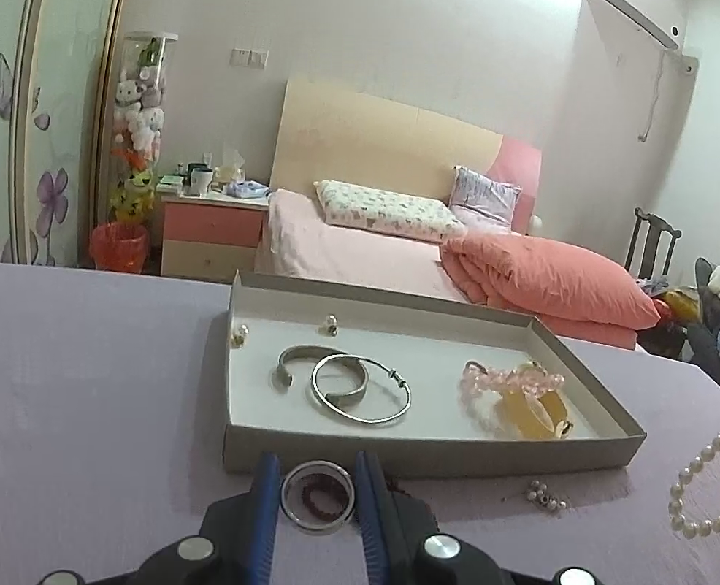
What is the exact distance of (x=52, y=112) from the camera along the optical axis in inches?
49.93

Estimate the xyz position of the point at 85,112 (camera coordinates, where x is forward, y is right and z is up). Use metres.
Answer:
(1.617, -1.185, 0.852)

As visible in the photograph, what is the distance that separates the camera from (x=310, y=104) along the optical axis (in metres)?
2.048

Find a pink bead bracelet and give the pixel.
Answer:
[510,382]

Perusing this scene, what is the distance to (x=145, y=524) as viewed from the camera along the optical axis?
17.7cm

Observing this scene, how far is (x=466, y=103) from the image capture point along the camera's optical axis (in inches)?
89.65

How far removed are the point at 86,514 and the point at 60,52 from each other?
5.658ft

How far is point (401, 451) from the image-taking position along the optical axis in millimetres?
238

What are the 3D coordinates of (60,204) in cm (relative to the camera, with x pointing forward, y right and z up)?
(152.6, -120.6, 40.5)

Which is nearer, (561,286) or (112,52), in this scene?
(561,286)

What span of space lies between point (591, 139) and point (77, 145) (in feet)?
9.435

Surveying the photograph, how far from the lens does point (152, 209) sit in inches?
74.73

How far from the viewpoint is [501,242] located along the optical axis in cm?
145.9

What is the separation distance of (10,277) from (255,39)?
1980 millimetres

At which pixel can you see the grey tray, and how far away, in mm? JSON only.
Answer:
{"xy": [430, 451], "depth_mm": 244}

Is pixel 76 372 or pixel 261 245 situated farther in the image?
pixel 261 245

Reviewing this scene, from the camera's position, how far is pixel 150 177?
1.871 metres

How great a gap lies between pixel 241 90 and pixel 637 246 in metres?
2.510

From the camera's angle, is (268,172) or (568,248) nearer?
(568,248)

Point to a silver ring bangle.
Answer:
(318,495)
